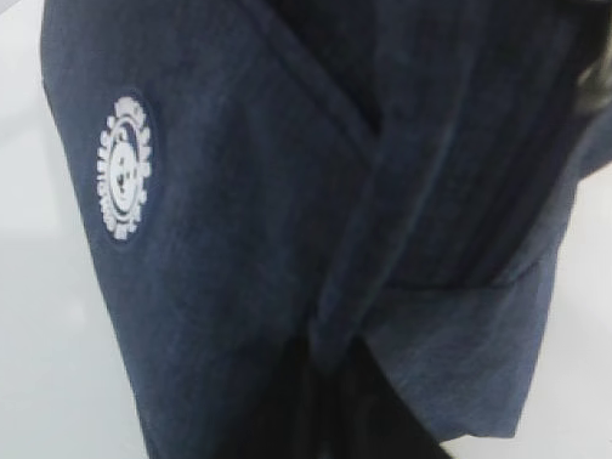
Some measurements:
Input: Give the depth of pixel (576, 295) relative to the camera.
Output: 240 mm
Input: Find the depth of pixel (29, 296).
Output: 271 mm
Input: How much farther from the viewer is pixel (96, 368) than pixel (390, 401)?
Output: 161 mm
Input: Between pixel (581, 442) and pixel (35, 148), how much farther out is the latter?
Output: 91 mm
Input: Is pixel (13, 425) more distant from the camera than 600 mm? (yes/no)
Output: no
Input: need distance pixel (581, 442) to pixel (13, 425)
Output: 219 mm
